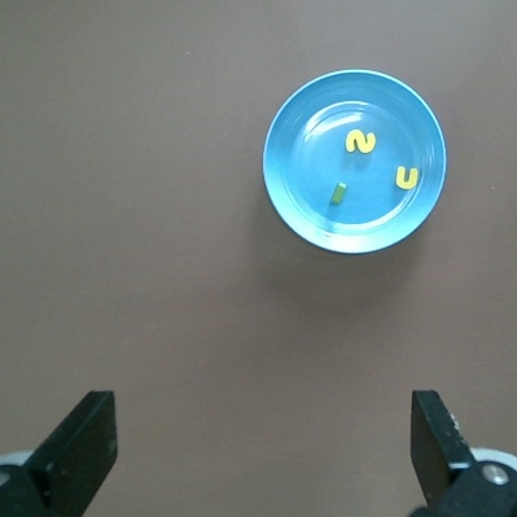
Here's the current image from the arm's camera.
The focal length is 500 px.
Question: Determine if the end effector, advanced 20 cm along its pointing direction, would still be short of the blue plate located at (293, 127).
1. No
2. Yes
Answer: 2

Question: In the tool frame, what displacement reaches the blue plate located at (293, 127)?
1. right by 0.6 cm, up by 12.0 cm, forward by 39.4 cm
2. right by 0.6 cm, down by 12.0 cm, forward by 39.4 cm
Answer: 1

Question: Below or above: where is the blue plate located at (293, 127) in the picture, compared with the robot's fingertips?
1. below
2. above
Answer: 2

